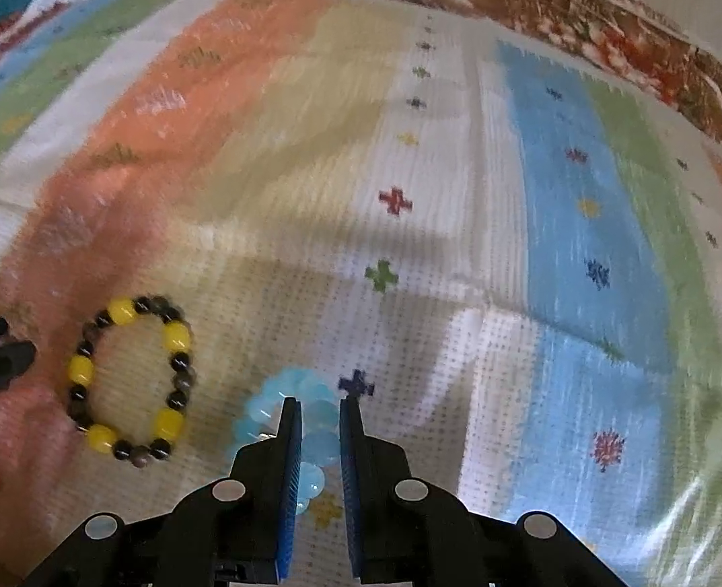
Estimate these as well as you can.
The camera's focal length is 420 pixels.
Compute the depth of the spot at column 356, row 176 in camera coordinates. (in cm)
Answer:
24.1 centimetres
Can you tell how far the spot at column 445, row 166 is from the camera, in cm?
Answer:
25.8 centimetres
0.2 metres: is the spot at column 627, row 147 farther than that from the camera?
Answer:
yes
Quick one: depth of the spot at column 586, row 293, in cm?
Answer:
22.8 centimetres
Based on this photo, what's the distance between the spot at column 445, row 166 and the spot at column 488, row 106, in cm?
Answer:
10.7 centimetres
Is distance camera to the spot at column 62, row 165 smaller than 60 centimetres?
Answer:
yes
